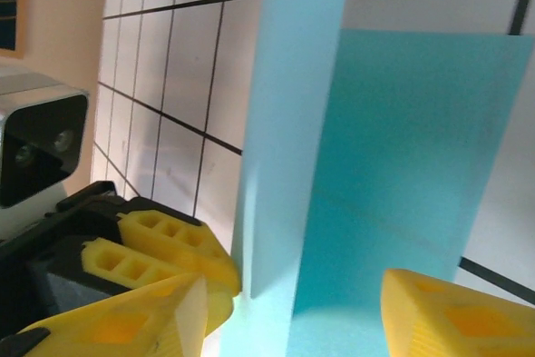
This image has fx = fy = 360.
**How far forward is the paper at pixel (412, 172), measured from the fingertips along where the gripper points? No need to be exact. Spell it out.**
fifty-two millimetres

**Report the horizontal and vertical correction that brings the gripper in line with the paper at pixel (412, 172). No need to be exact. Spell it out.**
right by forty-seven millimetres, up by six millimetres

